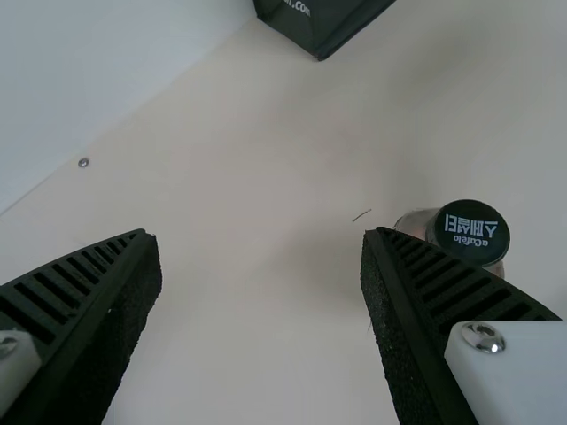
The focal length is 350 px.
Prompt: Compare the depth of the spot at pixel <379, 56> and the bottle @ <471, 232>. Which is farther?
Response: The spot at pixel <379, 56>.

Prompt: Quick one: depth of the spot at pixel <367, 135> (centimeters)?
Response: 40.0 centimeters.

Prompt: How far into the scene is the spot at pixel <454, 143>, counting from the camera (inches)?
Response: 15.0 inches.

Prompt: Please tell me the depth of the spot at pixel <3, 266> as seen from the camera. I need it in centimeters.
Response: 40.8 centimeters.

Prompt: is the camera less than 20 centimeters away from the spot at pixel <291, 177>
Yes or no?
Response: No.

